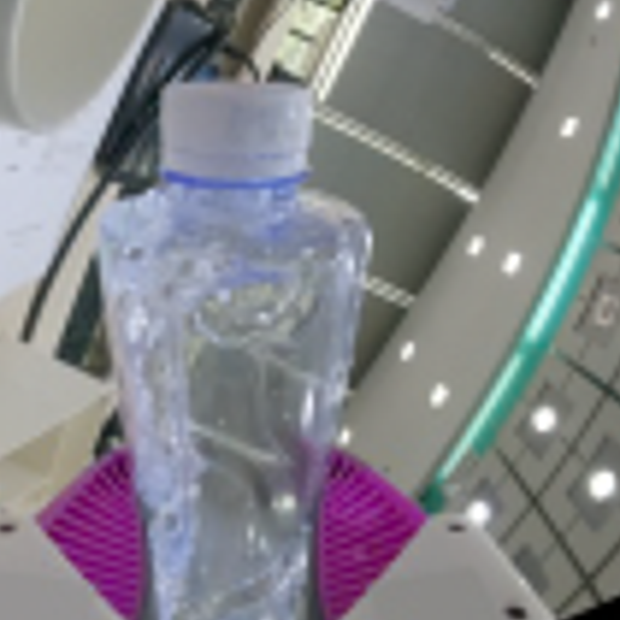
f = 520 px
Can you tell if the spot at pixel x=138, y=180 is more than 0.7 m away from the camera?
nope
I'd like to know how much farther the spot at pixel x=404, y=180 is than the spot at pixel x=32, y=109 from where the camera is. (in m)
4.90 m
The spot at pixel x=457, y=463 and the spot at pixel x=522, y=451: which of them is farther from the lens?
the spot at pixel x=457, y=463
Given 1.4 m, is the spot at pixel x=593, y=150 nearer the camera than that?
nope
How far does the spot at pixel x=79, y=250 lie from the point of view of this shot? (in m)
0.57 m
